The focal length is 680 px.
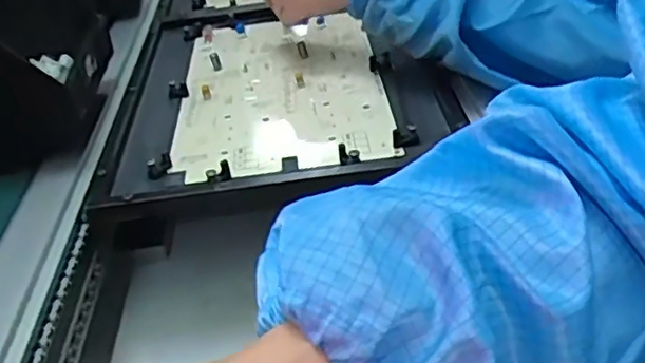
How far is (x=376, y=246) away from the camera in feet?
0.727

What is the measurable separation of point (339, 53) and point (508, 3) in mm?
174

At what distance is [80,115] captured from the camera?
0.506 metres

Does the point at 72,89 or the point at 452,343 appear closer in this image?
the point at 452,343

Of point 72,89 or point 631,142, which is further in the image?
point 72,89

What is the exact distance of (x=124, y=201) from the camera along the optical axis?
45.7cm

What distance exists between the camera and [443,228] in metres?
0.222

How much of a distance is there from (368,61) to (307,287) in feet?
1.325

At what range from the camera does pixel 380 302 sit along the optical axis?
8.31 inches

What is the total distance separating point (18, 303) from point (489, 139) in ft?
0.929

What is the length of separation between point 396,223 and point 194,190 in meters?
0.263

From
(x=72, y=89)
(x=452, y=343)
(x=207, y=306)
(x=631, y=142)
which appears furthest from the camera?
(x=207, y=306)

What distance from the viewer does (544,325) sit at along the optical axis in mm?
227

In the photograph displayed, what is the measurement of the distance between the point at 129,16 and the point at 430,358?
24.34 inches

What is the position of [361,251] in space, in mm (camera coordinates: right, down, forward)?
(13, 23, 219)

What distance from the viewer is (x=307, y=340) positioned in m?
0.215

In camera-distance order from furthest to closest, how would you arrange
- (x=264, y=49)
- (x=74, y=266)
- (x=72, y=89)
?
1. (x=264, y=49)
2. (x=72, y=89)
3. (x=74, y=266)

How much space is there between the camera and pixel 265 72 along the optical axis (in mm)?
614

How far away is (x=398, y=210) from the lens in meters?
0.229

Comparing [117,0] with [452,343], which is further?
[117,0]

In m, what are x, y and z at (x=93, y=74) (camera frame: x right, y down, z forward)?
(-0.184, -0.086, 0.549)

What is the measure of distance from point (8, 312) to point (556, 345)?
0.297 m

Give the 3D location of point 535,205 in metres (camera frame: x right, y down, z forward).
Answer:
(0.081, 0.009, 0.255)
